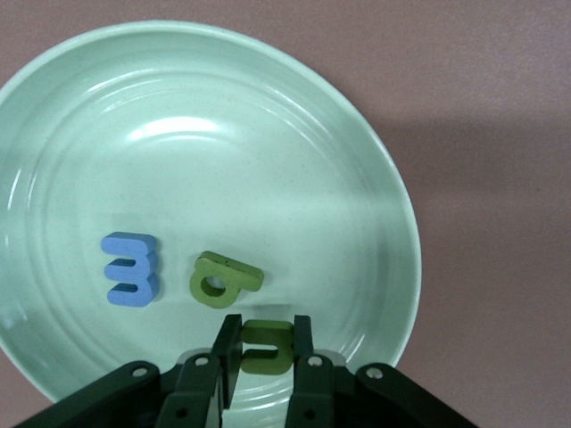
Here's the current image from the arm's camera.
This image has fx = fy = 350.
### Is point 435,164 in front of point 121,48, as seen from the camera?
no

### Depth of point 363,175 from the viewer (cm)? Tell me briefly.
Somewhere near 13.8 centimetres.

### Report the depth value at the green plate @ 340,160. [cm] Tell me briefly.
I'd say 14.3 centimetres.

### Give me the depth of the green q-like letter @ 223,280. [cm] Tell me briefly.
The depth is 16.1 centimetres.

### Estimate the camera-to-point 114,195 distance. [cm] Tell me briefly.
That's 16.3 centimetres.

